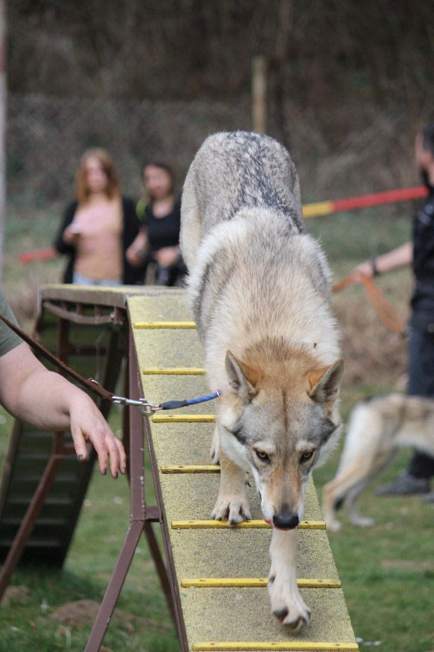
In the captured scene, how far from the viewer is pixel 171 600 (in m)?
9.28

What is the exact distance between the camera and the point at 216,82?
28828 millimetres

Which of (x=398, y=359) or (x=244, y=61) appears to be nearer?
(x=398, y=359)

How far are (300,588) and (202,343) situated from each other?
83.4 inches

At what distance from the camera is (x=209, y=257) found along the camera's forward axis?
756 cm

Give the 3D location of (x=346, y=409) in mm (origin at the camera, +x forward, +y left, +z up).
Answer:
(19187, -1566, -1010)

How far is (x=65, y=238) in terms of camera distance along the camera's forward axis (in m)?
16.1

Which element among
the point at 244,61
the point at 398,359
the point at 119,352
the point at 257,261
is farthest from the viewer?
the point at 244,61

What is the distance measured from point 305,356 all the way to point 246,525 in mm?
797

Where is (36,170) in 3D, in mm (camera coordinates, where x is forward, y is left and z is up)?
(21359, 2427, 2078)

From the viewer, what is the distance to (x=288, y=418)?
558 centimetres

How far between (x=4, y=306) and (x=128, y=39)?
25.6m

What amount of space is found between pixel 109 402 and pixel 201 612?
3.88m

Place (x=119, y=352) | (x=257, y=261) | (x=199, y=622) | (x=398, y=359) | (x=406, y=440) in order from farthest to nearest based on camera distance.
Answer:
(x=398, y=359), (x=406, y=440), (x=119, y=352), (x=257, y=261), (x=199, y=622)

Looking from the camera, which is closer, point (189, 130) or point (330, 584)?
point (330, 584)

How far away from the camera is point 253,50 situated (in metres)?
29.2

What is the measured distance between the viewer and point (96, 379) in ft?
33.0

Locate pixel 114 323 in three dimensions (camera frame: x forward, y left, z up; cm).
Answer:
(896, 58, 1)

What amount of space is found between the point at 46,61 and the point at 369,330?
12.0m

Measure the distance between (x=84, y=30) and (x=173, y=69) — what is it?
326 cm

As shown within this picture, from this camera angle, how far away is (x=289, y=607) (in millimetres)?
5543

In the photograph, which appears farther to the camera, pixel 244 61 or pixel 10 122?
pixel 244 61

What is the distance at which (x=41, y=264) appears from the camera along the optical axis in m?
21.9
